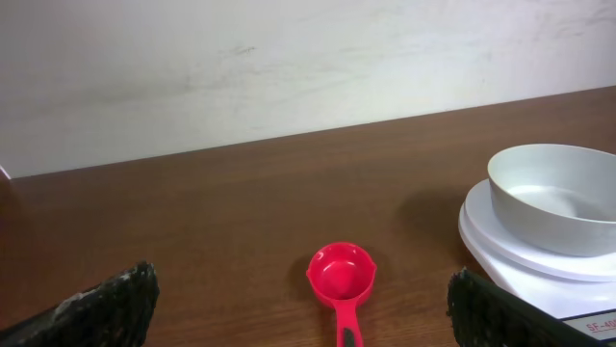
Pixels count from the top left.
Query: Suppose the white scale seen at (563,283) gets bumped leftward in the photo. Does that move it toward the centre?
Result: yes
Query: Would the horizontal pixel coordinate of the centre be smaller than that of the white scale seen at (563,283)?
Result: yes
